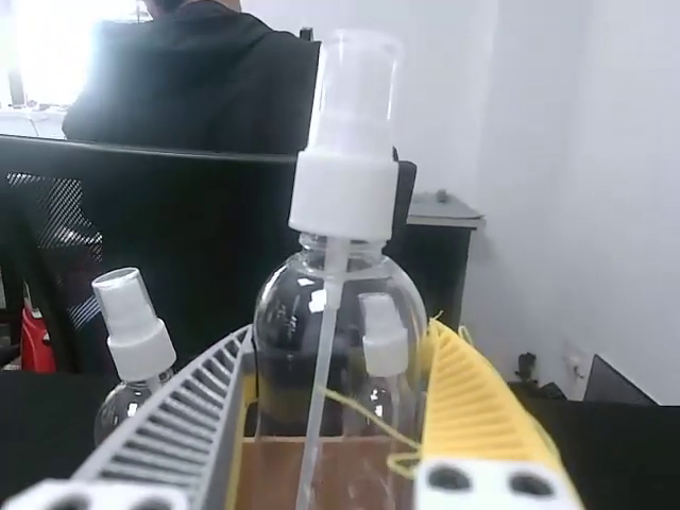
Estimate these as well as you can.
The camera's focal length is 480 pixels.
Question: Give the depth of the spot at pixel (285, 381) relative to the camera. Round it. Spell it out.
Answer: eleven centimetres

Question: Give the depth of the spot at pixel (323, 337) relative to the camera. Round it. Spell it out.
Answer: eleven centimetres

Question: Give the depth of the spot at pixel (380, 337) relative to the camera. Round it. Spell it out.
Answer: eleven centimetres

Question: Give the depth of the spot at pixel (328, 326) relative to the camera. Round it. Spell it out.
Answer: eleven centimetres

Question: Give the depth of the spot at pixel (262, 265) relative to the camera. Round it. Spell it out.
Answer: sixty-two centimetres

